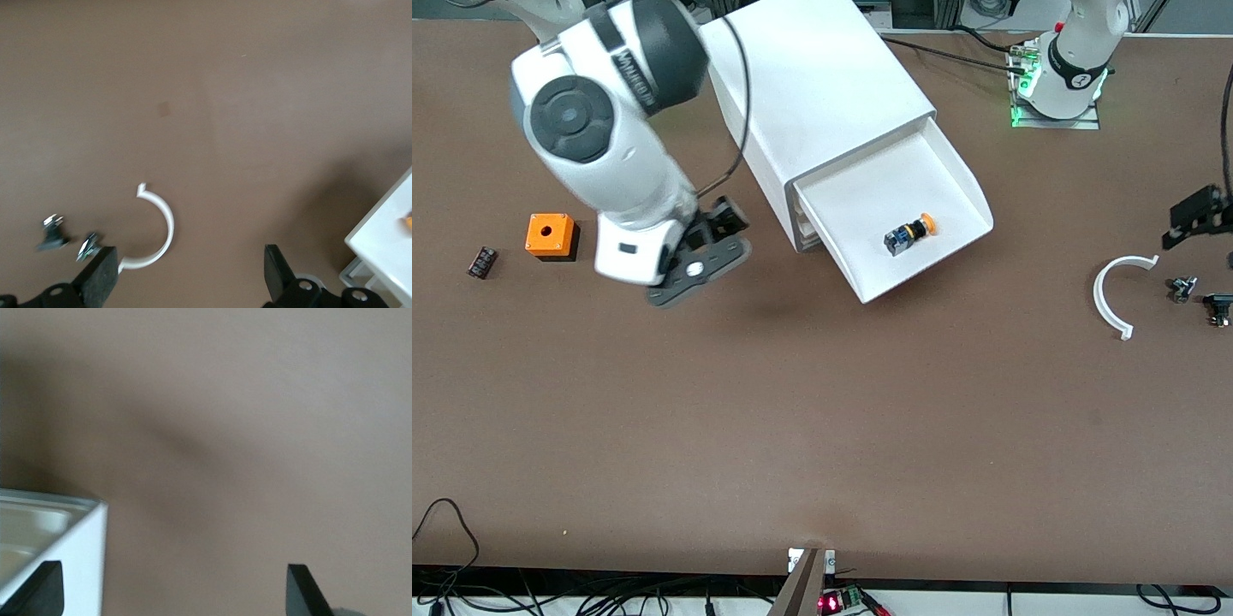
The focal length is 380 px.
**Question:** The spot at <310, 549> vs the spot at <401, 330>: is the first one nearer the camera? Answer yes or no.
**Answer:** no

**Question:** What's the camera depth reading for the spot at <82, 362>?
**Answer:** 47.3 cm

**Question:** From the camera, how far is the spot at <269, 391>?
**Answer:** 45.4 cm

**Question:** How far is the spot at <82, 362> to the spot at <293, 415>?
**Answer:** 27.1 cm

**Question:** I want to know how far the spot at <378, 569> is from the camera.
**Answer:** 48.5 cm

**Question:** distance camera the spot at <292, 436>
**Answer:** 46.2 cm

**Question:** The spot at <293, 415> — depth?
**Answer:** 45.6 cm

